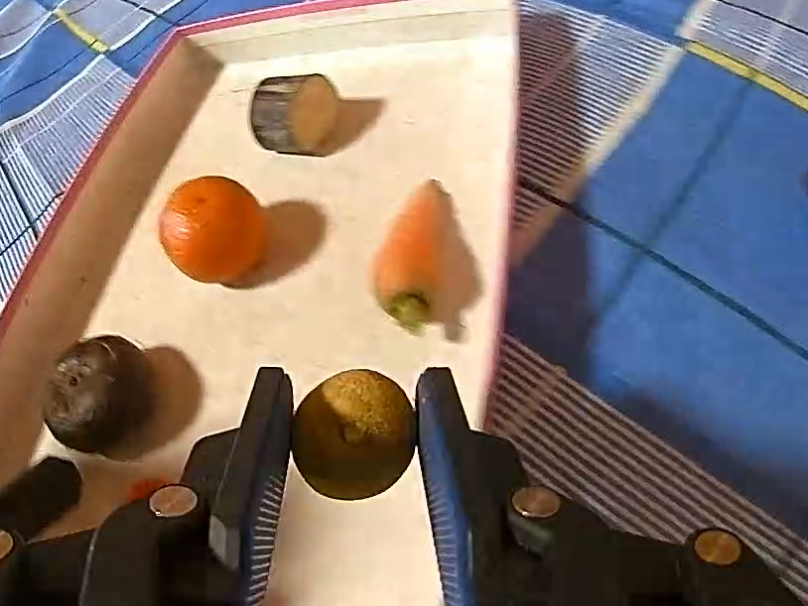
Q1. Suppose a fan blew on the pink-rimmed tray seen at 65,244 from the side that faces away from the centre of the picture. Which way would it get pushed, right or left?
A1. Right.

Q2. Listing them right to left as the camera sees them, which should I name first, the dark round fruit seen at 96,393 or the dark cut stub?
A2. The dark cut stub.

Q3. Suppose I rotate this shot 90° counterclockwise to make it portrait. Will the dark round fruit seen at 96,393 sit lower or higher in the frame than the brown-green round fruit seen at 354,447?
A3. Lower.

